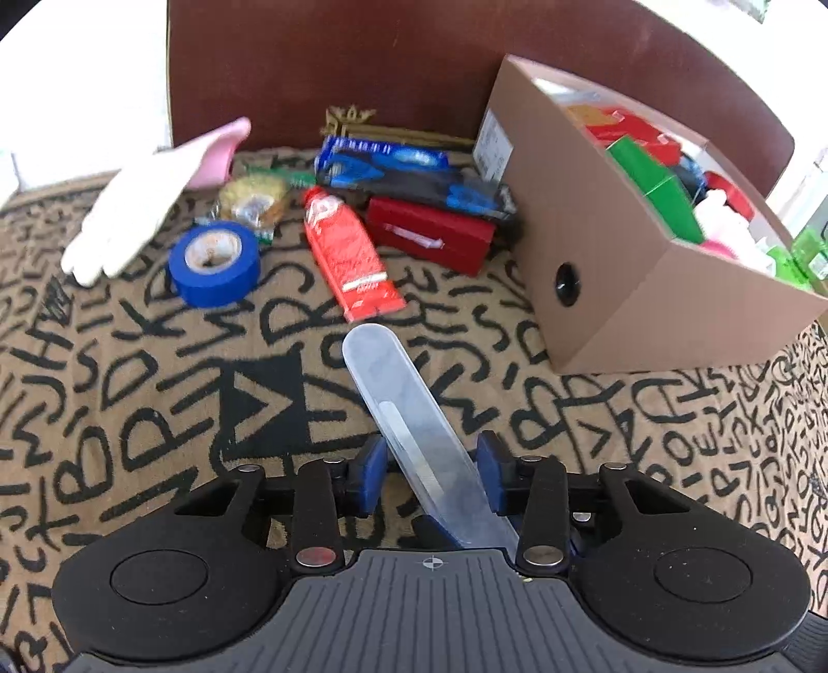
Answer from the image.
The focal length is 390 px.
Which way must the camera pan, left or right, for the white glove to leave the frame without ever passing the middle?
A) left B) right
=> B
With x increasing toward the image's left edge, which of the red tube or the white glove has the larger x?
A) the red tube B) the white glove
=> B
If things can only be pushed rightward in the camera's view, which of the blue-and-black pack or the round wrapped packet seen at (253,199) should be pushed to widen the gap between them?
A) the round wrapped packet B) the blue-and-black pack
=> B
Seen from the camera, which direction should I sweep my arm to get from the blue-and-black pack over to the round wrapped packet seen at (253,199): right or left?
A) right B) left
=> B
